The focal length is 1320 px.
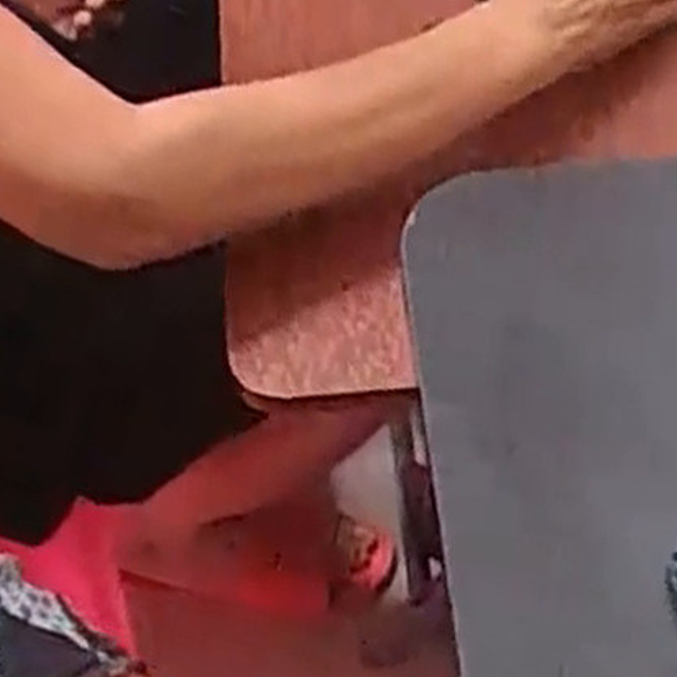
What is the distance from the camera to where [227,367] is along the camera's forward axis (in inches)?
25.28

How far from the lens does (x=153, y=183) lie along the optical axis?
593 millimetres

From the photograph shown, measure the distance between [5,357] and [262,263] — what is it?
144 millimetres

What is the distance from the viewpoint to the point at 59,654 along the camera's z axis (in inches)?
11.65

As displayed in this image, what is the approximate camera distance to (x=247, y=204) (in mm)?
603

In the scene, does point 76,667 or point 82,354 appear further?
point 82,354

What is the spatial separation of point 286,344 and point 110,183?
0.110 metres

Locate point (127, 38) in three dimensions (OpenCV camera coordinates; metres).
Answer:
(-0.136, -0.194, 0.853)

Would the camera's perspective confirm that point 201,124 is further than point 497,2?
No

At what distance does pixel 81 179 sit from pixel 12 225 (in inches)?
1.81

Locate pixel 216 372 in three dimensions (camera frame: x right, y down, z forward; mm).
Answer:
(-59, 16, 644)

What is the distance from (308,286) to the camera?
61.3cm

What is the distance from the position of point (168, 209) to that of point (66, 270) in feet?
0.210

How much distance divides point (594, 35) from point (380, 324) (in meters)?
0.204

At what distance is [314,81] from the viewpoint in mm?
615

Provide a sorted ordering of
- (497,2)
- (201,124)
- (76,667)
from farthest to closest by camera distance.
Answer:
(497,2) → (201,124) → (76,667)

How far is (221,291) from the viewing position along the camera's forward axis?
2.017ft

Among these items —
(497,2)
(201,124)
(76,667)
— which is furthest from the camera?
(497,2)

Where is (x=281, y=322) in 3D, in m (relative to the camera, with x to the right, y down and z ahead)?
(-0.026, -0.008, 0.622)

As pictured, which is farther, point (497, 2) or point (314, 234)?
point (497, 2)

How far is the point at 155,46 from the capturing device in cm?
85.2

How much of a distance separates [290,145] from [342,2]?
370mm

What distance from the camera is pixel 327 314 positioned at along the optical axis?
2.041 ft
